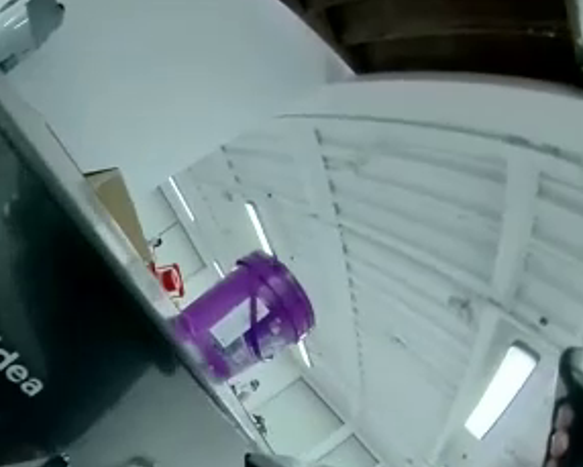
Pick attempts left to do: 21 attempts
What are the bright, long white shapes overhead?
Ceiling lights
Need depth of point (390, 58) from the camera. Report lengths in metres. No need to be exact.
1.8
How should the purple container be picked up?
Gently, keeping it upright
Where along the depth axis is point (70, 88), counting from the camera (metres)? No need to be exact.
1.1
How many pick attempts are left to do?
21 attempts
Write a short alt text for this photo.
A tilted view from below of items on the edge of a surface, under a white ceiling with bright strip lights.
camera distance: point (378, 349) less than point (168, 223)? (Y/N)
Y
For this image, determine the depth of the purple tub at (241, 310). Report lengths in metres. No need to be exact.
0.4
